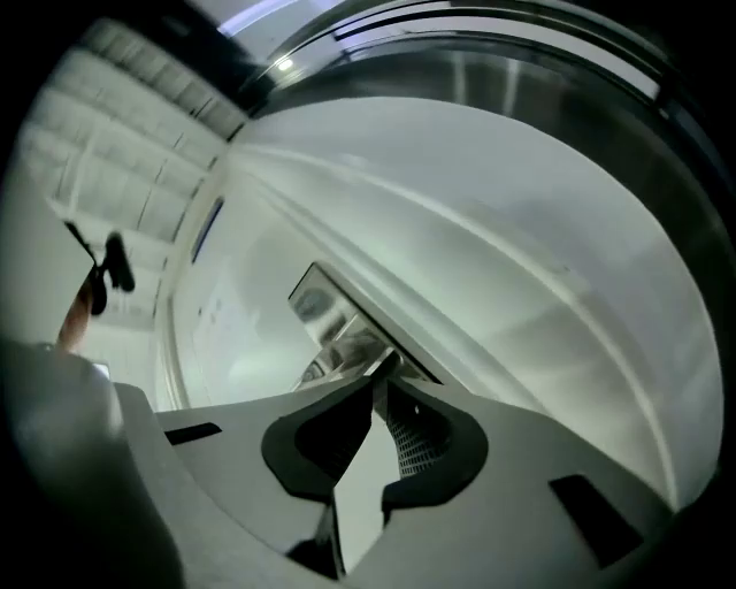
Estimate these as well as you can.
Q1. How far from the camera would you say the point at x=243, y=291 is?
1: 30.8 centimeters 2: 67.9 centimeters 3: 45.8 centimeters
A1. 1: 30.8 centimeters

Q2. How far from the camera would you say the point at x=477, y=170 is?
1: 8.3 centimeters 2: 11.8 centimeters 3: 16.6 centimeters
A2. 2: 11.8 centimeters

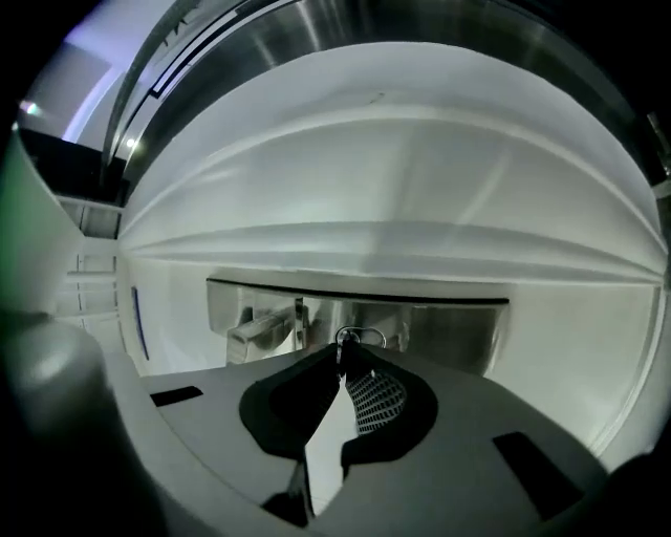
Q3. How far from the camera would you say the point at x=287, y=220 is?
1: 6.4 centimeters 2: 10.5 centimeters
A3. 2: 10.5 centimeters

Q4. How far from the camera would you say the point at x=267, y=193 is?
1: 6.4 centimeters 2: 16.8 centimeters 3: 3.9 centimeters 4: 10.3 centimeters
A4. 4: 10.3 centimeters

